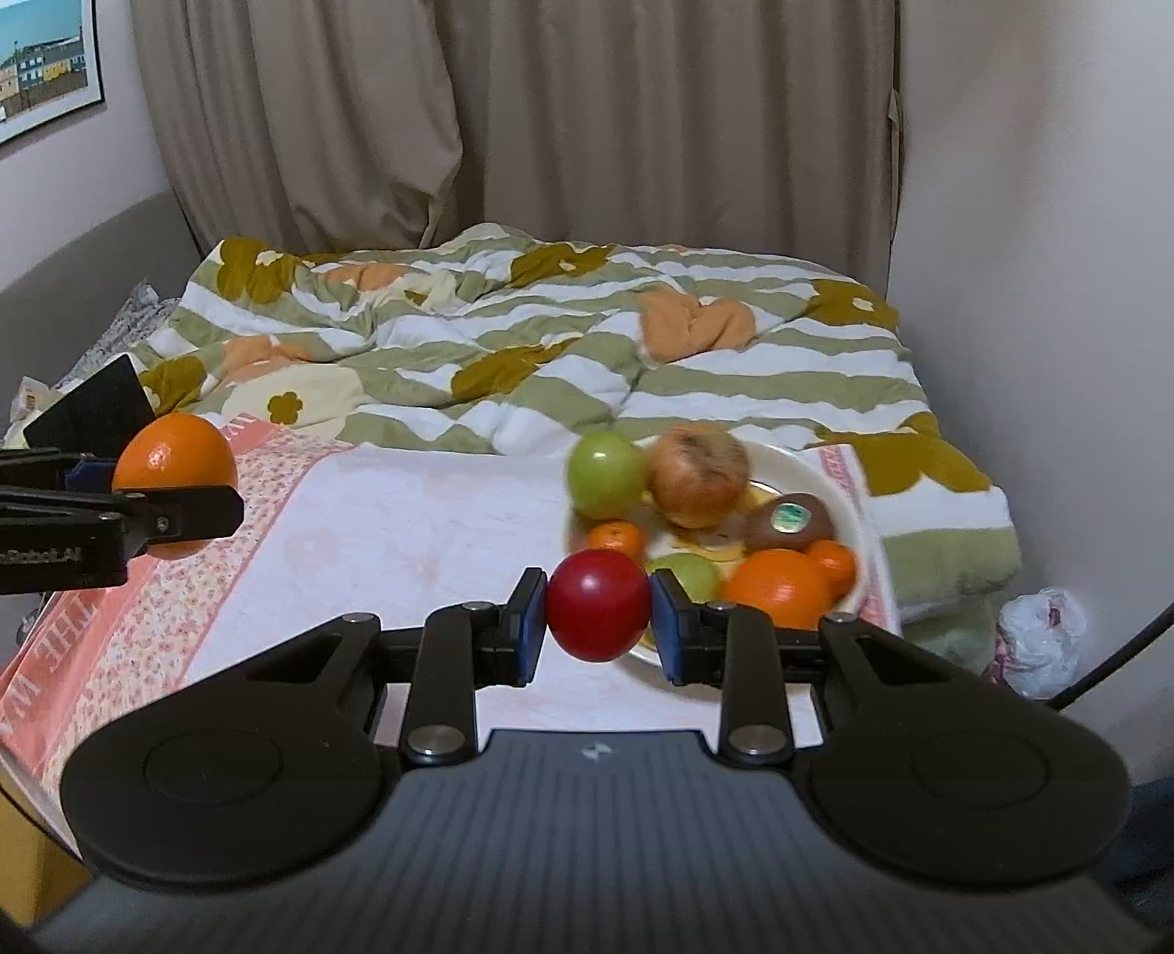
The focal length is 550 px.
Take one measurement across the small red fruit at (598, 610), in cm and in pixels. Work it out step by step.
Actual size: about 2.9 cm
Endpoints: (598, 550), (598, 662)
Size in pixels = 662 - 550 = 112 px
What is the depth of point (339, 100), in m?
1.108
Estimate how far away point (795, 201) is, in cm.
130.6
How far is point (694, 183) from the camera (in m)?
1.291
